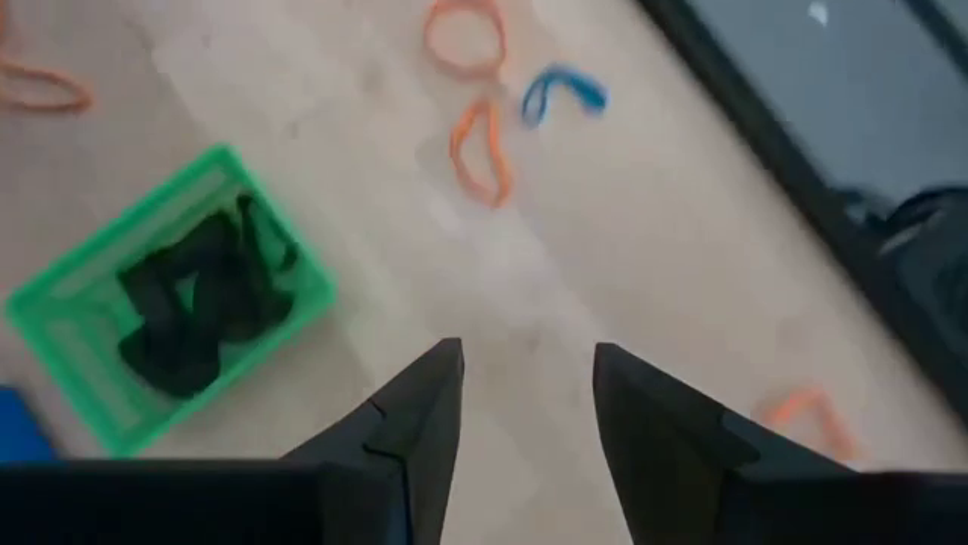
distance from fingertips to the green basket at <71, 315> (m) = 0.317
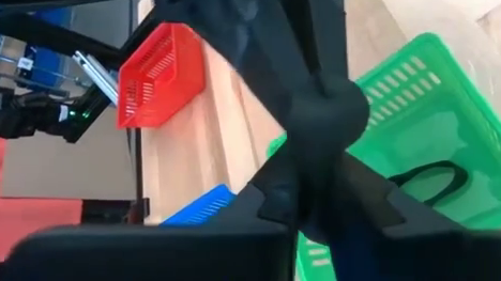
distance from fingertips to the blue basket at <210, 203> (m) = 0.230
